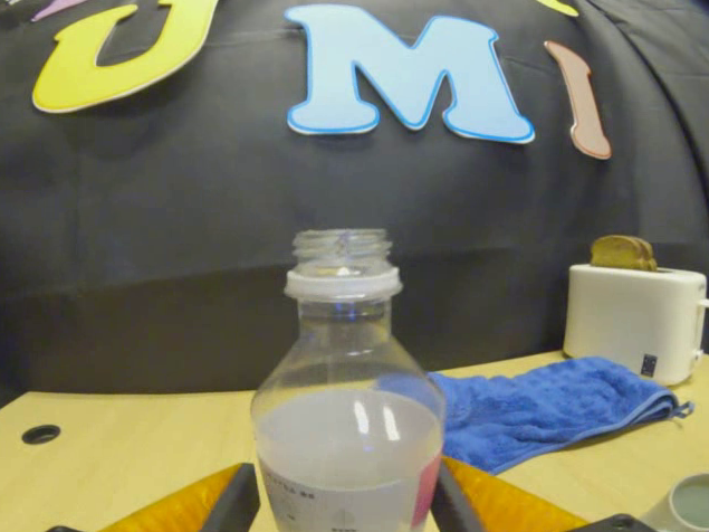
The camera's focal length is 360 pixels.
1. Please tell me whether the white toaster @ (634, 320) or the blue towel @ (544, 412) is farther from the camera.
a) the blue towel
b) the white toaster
b
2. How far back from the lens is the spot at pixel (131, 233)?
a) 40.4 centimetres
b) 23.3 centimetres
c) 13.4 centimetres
a
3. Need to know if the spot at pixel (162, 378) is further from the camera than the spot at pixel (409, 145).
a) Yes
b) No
b
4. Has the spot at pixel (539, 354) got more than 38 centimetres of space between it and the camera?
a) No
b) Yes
b
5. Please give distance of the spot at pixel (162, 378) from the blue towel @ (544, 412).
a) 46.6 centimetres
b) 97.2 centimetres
a
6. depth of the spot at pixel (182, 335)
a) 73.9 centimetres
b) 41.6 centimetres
b
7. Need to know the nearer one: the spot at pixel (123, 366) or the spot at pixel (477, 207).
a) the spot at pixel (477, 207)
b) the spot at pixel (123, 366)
b
